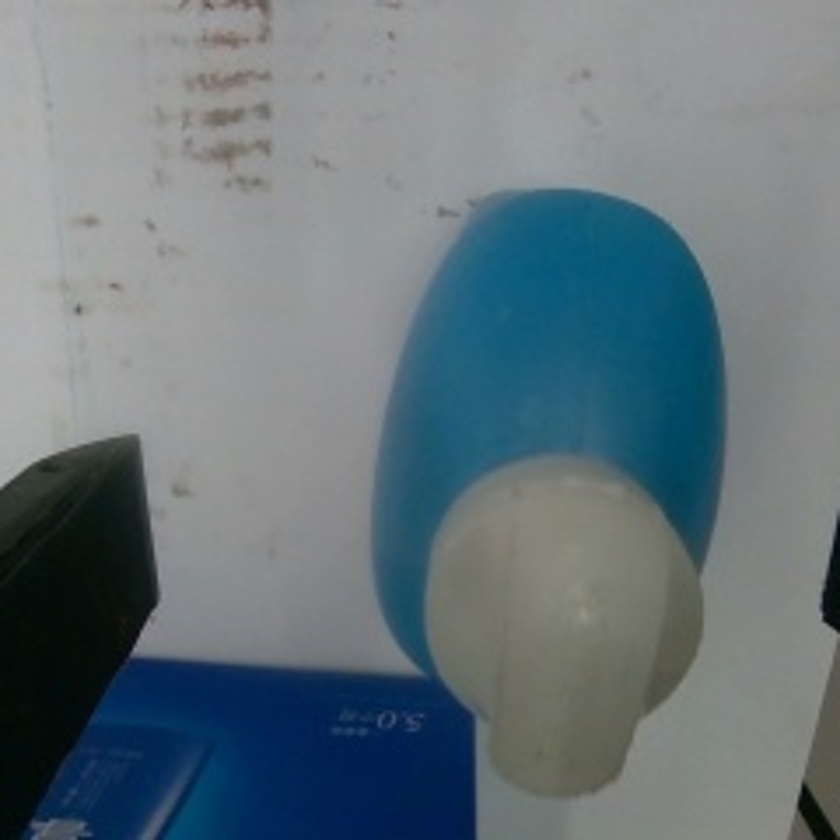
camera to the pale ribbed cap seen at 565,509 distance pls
Estimated at 8.8 cm.
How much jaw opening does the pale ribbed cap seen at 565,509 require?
About 3.2 cm.
